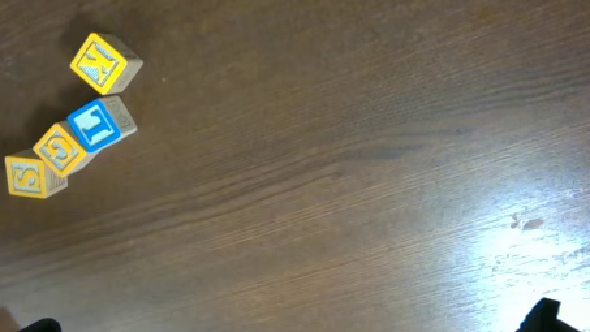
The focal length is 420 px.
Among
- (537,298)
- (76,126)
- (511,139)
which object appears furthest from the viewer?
(537,298)

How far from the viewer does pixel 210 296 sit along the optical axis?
36.0 centimetres

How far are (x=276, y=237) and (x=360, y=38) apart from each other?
165mm

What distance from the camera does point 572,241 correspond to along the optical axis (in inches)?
13.32

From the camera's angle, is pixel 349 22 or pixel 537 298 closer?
pixel 349 22

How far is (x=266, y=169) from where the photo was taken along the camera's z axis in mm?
331

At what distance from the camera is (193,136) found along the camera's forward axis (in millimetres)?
327

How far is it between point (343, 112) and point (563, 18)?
160 mm

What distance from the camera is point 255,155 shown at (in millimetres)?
329

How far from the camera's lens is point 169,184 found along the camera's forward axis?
1.105 feet

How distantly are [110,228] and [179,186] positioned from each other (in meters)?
0.073

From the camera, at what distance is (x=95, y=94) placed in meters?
0.321

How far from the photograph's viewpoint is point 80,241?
35.2 cm

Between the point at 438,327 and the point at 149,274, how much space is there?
0.833ft

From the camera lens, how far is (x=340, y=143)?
32.5 cm

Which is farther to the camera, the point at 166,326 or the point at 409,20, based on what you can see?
the point at 166,326

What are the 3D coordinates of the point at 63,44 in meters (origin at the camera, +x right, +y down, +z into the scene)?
(-0.175, -0.091, 0.314)

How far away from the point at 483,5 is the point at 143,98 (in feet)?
0.826

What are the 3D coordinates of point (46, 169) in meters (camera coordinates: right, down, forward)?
(-0.186, 0.003, 0.305)

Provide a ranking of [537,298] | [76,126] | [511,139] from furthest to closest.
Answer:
1. [537,298]
2. [511,139]
3. [76,126]

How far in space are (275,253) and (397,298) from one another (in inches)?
4.36

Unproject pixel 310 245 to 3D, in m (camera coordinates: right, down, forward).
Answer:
(0.012, 0.066, 0.346)

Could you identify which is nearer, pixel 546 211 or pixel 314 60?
pixel 314 60
